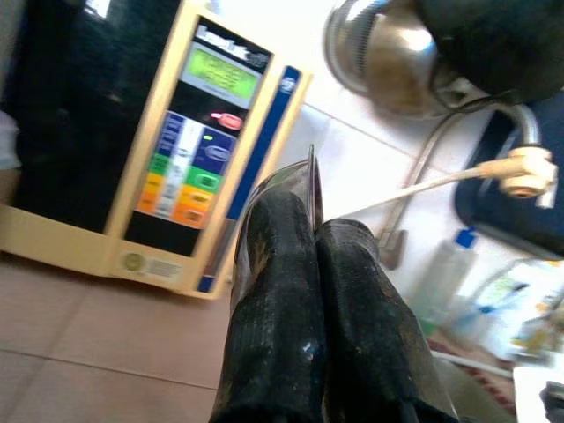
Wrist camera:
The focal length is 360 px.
extra depth of the surface at (388, 93) over the surface at (222, 119) ... 14.9cm
the surface at (310, 276) to the surface at (388, 93) dist ... 47.1cm
the surface at (45, 73) observed depth ... 28.6cm
camera range to the surface at (310, 276) ... 6.3cm
closest between the surface at (95, 378) and the surface at (89, 137) ... The surface at (95, 378)
distance camera to the surface at (130, 239) ... 33.8cm
